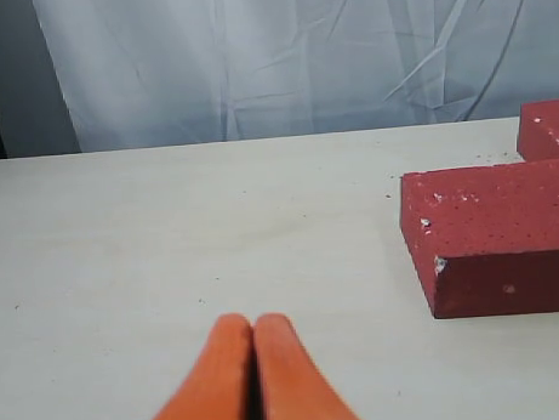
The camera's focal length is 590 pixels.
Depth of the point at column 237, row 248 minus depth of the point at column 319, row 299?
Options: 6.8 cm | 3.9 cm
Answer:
6.8 cm
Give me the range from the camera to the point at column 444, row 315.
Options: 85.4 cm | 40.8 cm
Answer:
40.8 cm
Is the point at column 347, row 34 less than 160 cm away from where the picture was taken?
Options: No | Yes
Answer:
Yes
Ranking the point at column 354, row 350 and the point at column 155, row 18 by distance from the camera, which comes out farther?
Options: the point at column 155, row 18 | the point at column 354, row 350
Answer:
the point at column 155, row 18
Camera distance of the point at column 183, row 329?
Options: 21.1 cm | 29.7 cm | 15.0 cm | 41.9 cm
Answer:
41.9 cm
